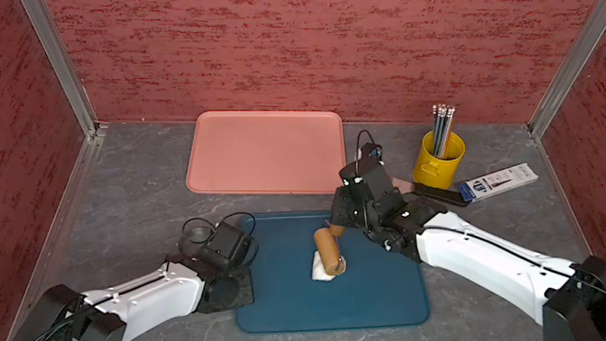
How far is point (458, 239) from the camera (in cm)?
57.6
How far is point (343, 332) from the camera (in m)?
0.894
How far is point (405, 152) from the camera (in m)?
1.187
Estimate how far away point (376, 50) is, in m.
1.093
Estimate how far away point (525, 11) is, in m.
1.017
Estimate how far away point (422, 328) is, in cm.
89.5
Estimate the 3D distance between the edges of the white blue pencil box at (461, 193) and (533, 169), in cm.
19.7
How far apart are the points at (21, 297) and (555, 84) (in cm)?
131.1
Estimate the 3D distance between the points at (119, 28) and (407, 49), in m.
0.657
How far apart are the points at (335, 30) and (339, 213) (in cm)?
46.1
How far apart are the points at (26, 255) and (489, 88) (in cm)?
114.6
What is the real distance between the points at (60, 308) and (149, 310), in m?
0.104
